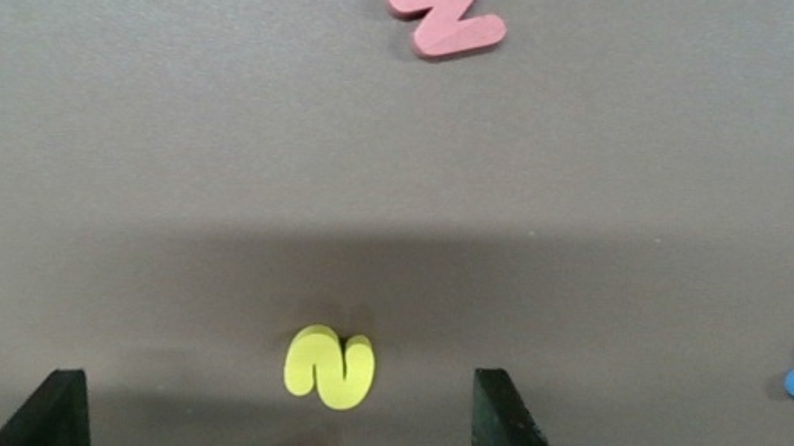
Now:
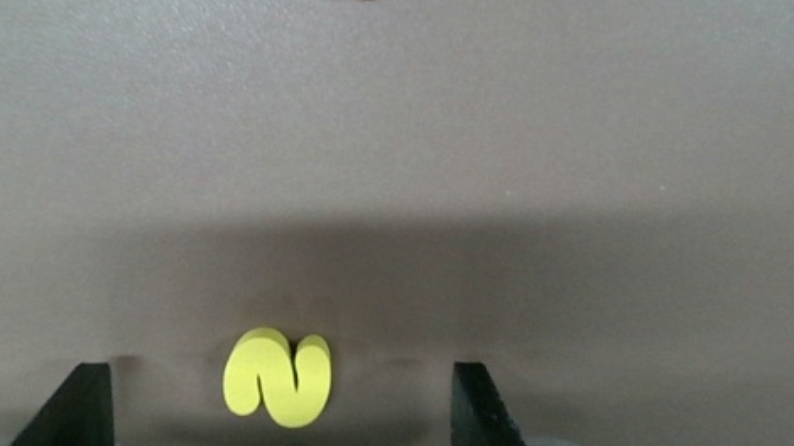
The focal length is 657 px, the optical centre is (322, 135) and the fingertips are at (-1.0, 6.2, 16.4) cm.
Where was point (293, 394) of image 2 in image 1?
[342, 382]
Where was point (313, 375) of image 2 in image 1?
[359, 368]
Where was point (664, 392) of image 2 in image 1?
[642, 405]
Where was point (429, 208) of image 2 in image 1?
[465, 237]
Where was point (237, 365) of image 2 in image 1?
[296, 355]
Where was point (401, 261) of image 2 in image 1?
[437, 279]
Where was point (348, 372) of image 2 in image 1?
[386, 367]
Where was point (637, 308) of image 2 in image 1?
[627, 334]
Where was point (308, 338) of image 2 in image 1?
[355, 337]
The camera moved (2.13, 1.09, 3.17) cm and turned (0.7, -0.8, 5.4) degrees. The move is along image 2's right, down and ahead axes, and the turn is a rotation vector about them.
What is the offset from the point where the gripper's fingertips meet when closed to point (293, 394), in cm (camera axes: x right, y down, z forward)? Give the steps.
Same point in image 1: (342, 382)
Lens distortion: small
Without the rotation = (342, 382) rotated by (-0.7, 0.8, -5.4) degrees = (375, 388)
Parallax in x = 375 - 293 = 82 px
Pixels from centre = 375 - 322 = 53 px
Depth = (focal length * move right - pixels from centre * move ahead) / parallax = (657 * 2.13 - 53 * 3.17) / 82 = (1399.41 - 168.01) / 82 = 1231.4 / 82 = 15.0 cm
Right of the camera = (x - centre x) * depth / focal length = (293 - 322) * 15.0 / 657 = -0.7 cm
Down from the camera = (y - centre y) * depth / focal length = (394 - 135) * 15.0 / 657 = 5.9 cm
From the fingertips = (right, down, depth) - fingertips = (-0.7, 5.9, 15.0) - (-1.0, 6.2, 16.4) = (0.3, -0.3, -1.4) cm
Between the fingers? yes
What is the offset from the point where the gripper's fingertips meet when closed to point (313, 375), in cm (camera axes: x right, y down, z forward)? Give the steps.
Same point in image 1: (359, 368)
Lens distortion: small
Without the rotation = (359, 368) rotated by (-0.7, 0.8, -5.4) degrees = (391, 372)
Parallax in x = 391 - 313 = 78 px
Pixels from centre = 391 - 322 = 69 px
Depth = (focal length * move right - pixels from centre * move ahead) / parallax = (657 * 2.13 - 69 * 3.17) / 78 = (1399.41 - 218.73) / 78 = 1180.68 / 78 = 15.1 cm
Right of the camera = (x - centre x) * depth / focal length = (313 - 322) * 15.1 / 657 = -0.2 cm
Down from the camera = (y - centre y) * depth / focal length = (375 - 135) * 15.1 / 657 = 5.5 cm
From the fingertips = (right, down, depth) - fingertips = (-0.2, 5.5, 15.1) - (-1.0, 6.2, 16.4) = (0.8, -0.7, -1.3) cm
Between the fingers? yes
